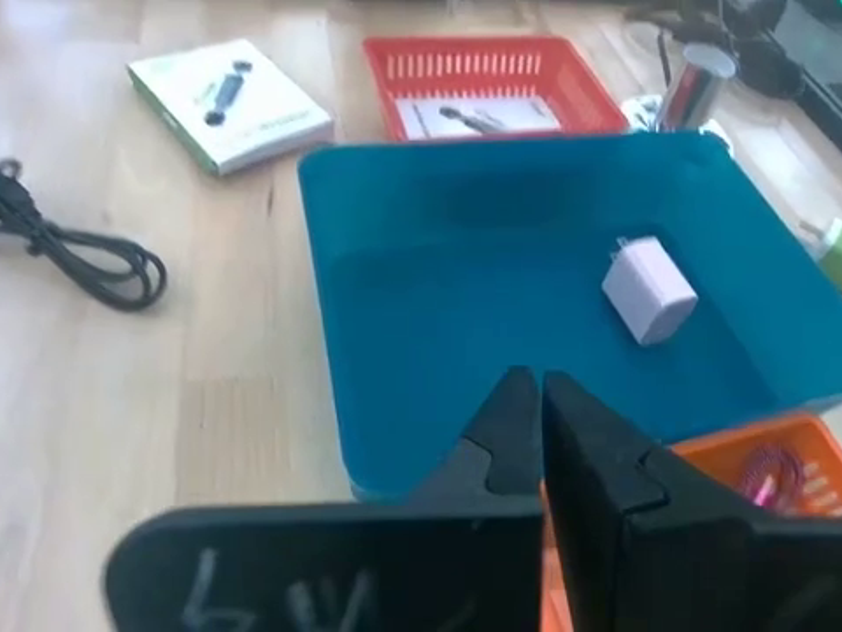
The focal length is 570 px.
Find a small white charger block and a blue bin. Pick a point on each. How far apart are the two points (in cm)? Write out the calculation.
Small white charger block: pixel (646, 288), depth: about 30.7 cm
Blue bin: pixel (467, 230), depth: about 35.7 cm
Gap across the image: about 10.6 cm
Depth gap = 35.7 - 30.7 = 5.0 cm
Total distance = sqrt(gap across the image^2 + depth gap^2) = sqrt(10.6^2 + 5.0^2) = 11.7 cm
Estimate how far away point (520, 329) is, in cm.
32.4
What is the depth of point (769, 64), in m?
0.541
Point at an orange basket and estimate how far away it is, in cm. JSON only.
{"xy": [425, 67], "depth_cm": 40.2}
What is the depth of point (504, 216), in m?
0.360
